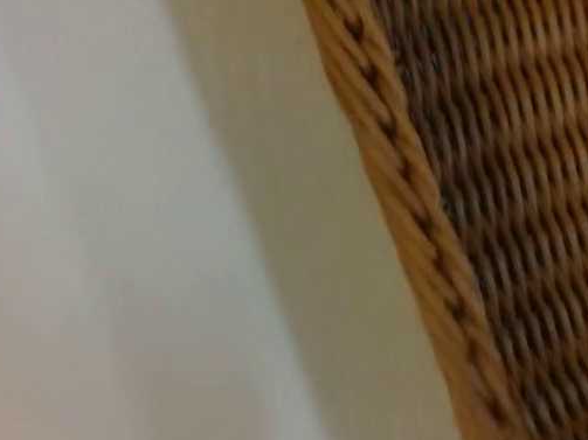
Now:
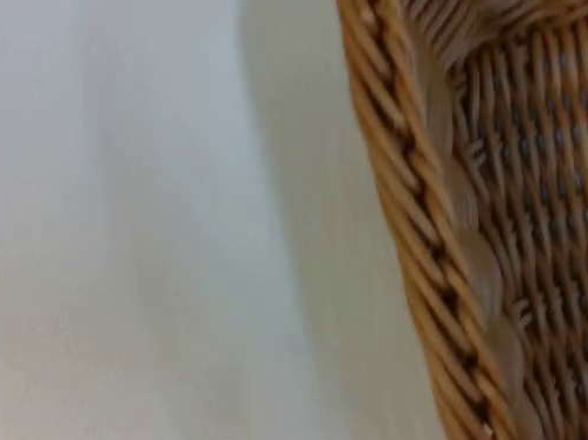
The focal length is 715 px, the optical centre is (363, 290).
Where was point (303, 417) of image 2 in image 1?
[189, 195]
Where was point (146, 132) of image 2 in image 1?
out of view
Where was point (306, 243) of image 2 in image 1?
[178, 28]
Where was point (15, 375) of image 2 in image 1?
out of view
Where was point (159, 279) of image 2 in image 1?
[26, 63]
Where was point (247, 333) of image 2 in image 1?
[124, 116]
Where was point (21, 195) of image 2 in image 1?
out of view
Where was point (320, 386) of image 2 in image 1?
[204, 166]
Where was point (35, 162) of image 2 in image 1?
out of view
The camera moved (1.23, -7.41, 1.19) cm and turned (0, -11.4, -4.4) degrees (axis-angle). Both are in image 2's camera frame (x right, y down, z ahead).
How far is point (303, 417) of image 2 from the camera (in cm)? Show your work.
Match in image 1: (189, 195)
Lens distortion: small
Corrected for the turn = (189, 195) rotated by (0, 11.4, 4.4) degrees = (342, 190)
Disparity in y = 190 - 417 = -227 px
Pixels from centre = 190 - 290 = -100 px
Depth = (focal length * move down - pixels from centre * move ahead) / disparity = (715 * (-7.41) - (-100) * 1.19) / (-227) = (-5298.15 - (-119)) / (-227) = -5179.15 / (-227) = 22.8 cm
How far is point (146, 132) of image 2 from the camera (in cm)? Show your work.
Match in image 1: out of view, so can't triangulate
Estimated depth: about 23.7 cm
